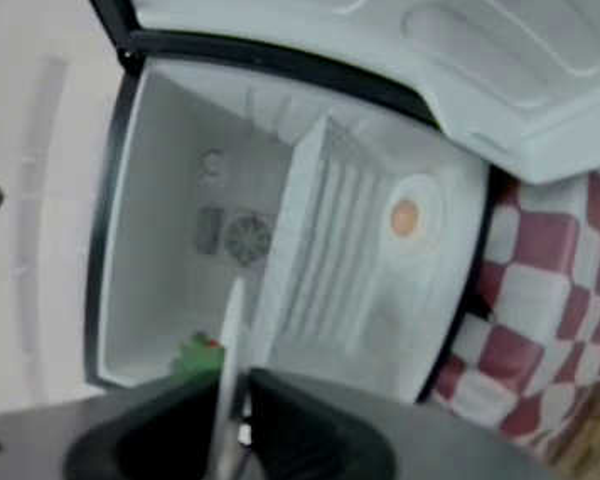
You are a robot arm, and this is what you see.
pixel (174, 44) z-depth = 6.5 inches.
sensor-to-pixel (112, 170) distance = 7.9 inches.
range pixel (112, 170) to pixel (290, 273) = 8.9 inches.
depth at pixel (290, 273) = 11.7 inches.
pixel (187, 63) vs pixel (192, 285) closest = Pixel (187, 63).
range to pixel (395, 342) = 15.2 inches.
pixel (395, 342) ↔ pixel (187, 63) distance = 18.0 inches.
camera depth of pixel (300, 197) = 12.5 inches.
